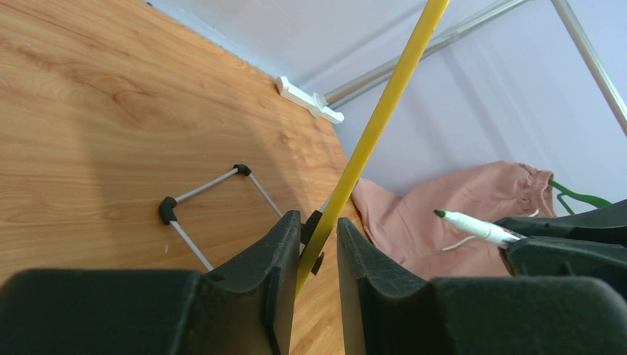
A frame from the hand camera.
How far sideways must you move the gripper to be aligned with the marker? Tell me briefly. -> 9 centimetres to the right.
